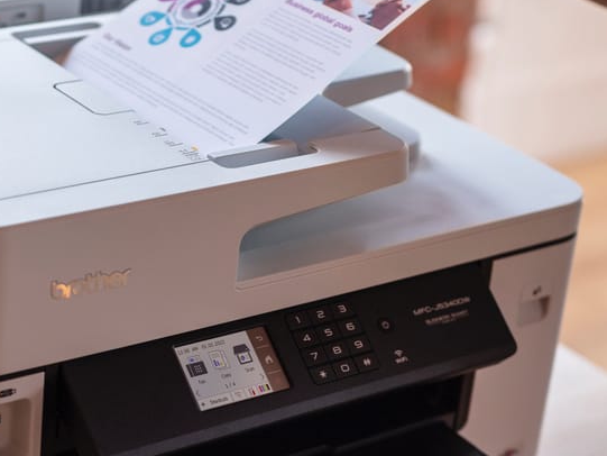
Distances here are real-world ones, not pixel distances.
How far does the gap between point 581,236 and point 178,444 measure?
8.11ft

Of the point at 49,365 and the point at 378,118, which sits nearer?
the point at 49,365

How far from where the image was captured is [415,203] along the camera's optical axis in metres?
1.20

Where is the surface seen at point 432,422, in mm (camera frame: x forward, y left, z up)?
(1214, -106, -161)

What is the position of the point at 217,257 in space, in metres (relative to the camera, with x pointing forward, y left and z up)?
(1.01, 0.06, -0.02)

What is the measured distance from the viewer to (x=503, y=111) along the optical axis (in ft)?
11.5

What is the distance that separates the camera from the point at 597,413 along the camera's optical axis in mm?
1468

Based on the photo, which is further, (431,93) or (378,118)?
(431,93)

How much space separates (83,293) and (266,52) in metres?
0.25

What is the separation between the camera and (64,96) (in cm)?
110

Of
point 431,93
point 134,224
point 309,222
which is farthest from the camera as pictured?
point 431,93

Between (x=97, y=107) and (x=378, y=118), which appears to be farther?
(x=378, y=118)

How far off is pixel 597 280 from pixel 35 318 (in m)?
2.37

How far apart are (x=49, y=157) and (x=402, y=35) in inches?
77.7

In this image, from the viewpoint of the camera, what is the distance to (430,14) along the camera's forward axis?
294 centimetres

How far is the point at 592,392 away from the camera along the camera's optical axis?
1.51 metres

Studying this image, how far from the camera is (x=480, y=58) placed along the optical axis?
3.40 m

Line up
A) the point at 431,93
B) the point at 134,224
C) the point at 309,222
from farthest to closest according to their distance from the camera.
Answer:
1. the point at 431,93
2. the point at 309,222
3. the point at 134,224

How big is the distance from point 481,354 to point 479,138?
0.24m

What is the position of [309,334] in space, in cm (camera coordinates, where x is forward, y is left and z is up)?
(108, 0, -8)

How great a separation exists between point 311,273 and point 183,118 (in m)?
0.15

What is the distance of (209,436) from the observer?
1.01 m

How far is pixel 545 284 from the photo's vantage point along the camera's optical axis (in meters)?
1.25
